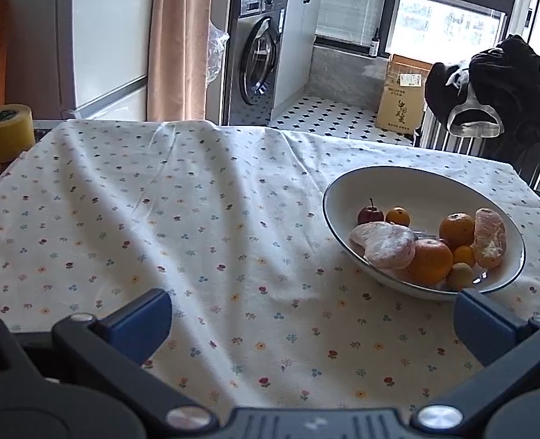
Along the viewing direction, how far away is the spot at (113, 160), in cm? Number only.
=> 50.4
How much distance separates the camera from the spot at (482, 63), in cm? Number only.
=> 117.2
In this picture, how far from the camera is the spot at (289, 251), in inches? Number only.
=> 15.8
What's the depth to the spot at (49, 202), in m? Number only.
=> 0.417
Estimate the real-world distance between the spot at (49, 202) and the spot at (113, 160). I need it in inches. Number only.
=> 4.4
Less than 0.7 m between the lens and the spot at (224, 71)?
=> no
